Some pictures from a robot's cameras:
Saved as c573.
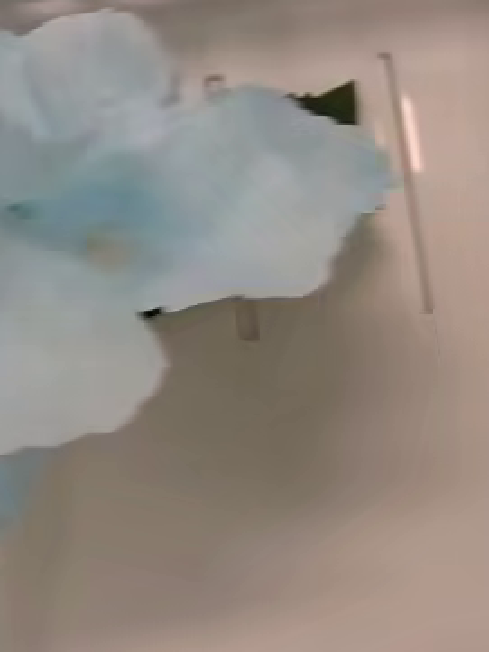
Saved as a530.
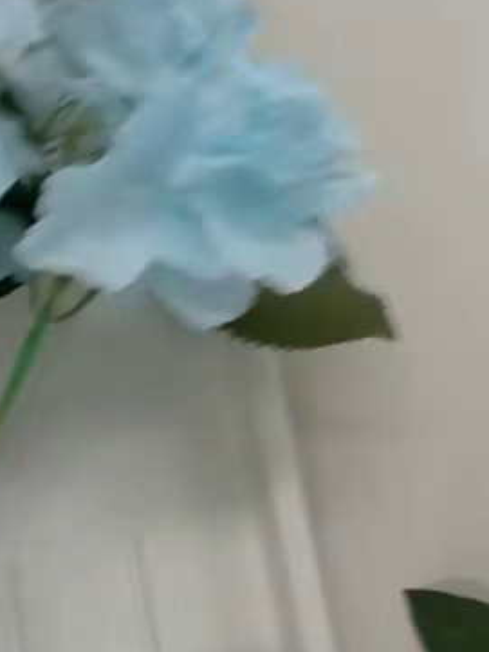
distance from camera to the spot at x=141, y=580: 29.7 cm
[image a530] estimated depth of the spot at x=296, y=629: 29.0 cm
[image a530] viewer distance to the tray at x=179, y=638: 29.4 cm
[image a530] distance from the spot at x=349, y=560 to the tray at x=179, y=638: 8.3 cm
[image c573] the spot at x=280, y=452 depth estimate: 18.7 cm
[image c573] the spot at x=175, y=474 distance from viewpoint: 18.7 cm
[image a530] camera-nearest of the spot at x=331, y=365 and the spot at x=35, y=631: the spot at x=35, y=631
